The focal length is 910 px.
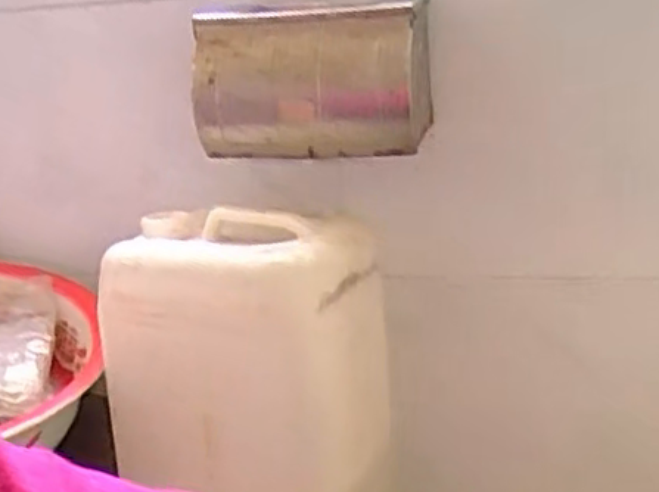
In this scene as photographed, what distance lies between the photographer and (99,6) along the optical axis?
0.992m

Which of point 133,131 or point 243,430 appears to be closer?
point 243,430

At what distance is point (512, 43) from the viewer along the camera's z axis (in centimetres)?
99.1

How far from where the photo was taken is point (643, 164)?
111.7 cm

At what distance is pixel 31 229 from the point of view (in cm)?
116.2

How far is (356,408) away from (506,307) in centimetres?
28.6

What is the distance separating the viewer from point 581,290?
37.75 inches

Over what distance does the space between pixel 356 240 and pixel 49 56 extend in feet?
1.612

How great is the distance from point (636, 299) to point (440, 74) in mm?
349

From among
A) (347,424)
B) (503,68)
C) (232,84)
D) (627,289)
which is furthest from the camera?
(503,68)

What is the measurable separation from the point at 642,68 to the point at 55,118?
689 mm

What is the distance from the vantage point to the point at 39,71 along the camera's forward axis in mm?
1069

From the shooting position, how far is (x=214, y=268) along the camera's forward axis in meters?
0.739

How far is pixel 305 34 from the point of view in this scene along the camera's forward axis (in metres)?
0.810

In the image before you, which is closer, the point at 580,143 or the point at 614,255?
the point at 614,255

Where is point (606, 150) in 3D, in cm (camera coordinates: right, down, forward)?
(34.5, -11.8, 113.0)

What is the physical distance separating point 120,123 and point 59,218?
16.6cm

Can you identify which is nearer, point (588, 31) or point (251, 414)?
point (251, 414)

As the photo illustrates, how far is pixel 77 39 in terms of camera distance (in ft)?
3.385

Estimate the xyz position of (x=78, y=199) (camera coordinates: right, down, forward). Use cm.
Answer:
(-31.9, -5.9, 114.7)

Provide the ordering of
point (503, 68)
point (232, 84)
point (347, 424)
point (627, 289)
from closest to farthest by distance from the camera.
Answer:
point (347, 424), point (232, 84), point (627, 289), point (503, 68)

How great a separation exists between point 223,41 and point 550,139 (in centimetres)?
47.2

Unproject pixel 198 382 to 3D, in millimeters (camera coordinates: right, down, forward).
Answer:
(-111, 115, 768)
